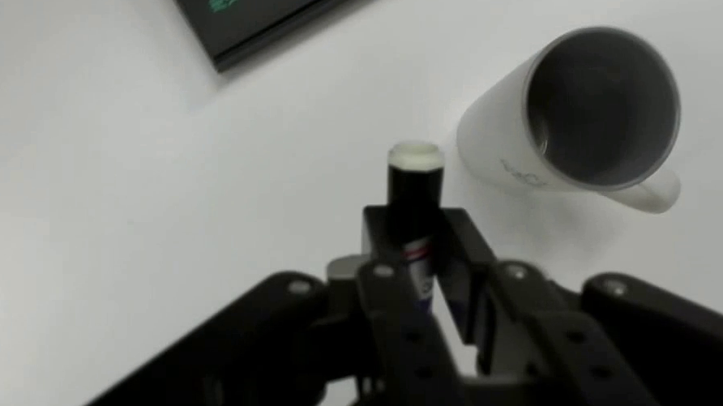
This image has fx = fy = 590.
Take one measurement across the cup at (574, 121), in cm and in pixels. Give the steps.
Real span ≈ 8.5 cm
Edges: (563, 189), (591, 27)
Span in pixels = √((591 - 563)² + (189 - 27)²) = 164 px
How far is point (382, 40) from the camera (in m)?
0.428
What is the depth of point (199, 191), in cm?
41.4
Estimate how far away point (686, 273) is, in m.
0.436
